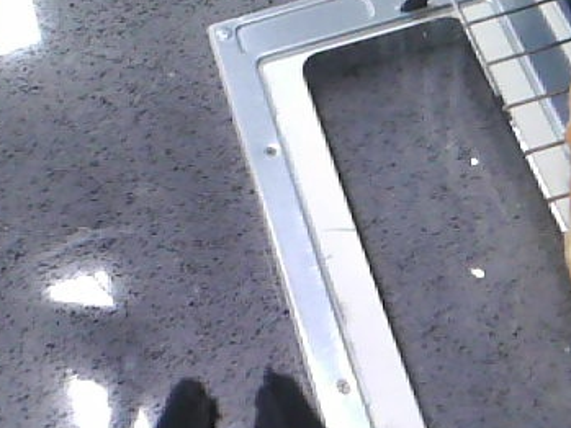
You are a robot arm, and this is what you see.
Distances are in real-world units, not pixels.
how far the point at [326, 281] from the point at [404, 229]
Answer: approx. 64 millimetres
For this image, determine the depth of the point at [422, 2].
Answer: approx. 408 millimetres
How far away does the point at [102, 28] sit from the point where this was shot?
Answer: approx. 465 millimetres
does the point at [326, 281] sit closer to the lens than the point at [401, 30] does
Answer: yes
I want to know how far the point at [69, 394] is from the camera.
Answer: approx. 373 millimetres
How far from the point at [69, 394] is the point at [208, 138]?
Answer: approx. 151 millimetres
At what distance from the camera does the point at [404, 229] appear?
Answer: approx. 403 millimetres
